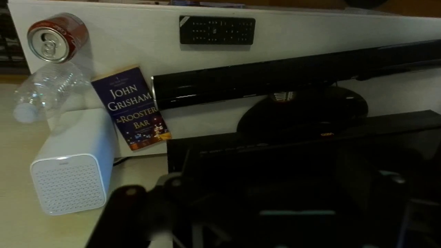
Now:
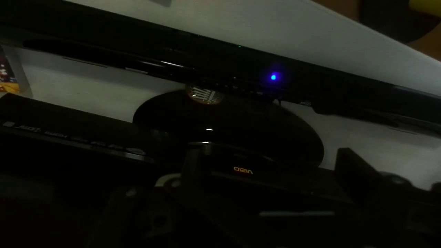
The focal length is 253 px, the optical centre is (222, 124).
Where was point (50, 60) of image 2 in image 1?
[182, 110]
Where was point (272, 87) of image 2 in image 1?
[328, 75]
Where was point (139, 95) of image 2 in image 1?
[237, 113]
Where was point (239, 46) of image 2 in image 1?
[299, 57]
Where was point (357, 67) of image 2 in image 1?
[373, 41]
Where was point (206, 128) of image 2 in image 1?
[288, 118]
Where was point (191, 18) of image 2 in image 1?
[263, 52]
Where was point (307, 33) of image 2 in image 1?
[336, 33]
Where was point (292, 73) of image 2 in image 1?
[338, 61]
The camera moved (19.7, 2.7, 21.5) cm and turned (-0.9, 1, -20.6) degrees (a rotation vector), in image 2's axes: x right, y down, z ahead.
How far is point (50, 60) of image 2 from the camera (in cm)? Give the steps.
Same point in image 1: (182, 110)
Lens distortion: small
With the camera's turn undone = (182, 110) rotated by (0.9, -1, 20.6) degrees = (186, 92)
Shift in x = 186 - 50 = 136 px
Pixels from centre = 186 - 222 = -36 px
Depth = (focal length · move right - pixels from centre · move ahead) / shift = (253 · 19.7 - (-36) · 21.5) / 136 = (4984.1 - (-774)) / 136 = 5758.1 / 136 = 42.3 cm
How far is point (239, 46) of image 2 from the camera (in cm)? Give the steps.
Same point in image 1: (299, 57)
Lens distortion: small
With the camera's turn undone = (299, 57) rotated by (0.9, -1, 20.6) degrees = (314, 84)
Shift in x = 314 - 239 = 75 px
Pixels from centre = 314 - 222 = 92 px
Depth = (focal length · move right - pixels from centre · move ahead) / shift = (253 · 19.7 - 92 · 21.5) / 75 = (4984.1 - 1978) / 75 = 3006.1 / 75 = 40.1 cm
